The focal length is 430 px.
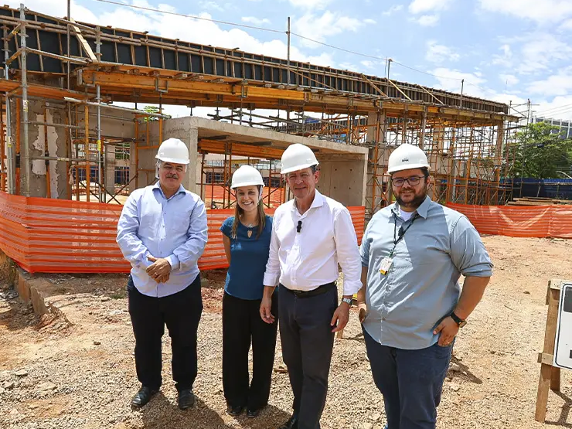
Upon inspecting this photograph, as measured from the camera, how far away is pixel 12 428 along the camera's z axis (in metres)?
3.11

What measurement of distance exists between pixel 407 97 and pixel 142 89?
40.2 feet

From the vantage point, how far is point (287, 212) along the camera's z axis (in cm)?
286

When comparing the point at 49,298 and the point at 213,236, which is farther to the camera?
the point at 213,236

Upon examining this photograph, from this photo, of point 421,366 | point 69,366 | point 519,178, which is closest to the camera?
point 421,366

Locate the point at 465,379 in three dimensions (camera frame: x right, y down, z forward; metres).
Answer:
(1.78, 1.64, 4.20)

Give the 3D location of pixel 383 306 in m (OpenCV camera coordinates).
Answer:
(0.56, 0.53, 2.44)

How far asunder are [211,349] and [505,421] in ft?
9.46

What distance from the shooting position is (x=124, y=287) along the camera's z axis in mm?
7043

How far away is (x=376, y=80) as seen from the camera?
19.3 meters

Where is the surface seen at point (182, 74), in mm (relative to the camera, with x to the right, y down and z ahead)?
(-2813, -3815, 11765)

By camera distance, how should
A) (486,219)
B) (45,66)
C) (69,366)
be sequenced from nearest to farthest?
1. (69,366)
2. (45,66)
3. (486,219)

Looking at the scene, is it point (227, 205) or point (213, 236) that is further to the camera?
point (227, 205)

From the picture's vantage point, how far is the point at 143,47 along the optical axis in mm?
12270

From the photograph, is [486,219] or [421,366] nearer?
[421,366]

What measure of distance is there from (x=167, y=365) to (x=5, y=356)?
78.5 inches

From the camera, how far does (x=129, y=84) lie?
11359 millimetres

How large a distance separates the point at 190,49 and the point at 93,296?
923 centimetres

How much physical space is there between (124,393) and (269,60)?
46.3ft

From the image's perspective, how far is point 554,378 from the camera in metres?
3.77

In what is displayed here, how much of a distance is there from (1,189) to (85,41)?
650cm

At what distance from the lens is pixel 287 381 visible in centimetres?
396

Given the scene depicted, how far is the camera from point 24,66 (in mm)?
8804
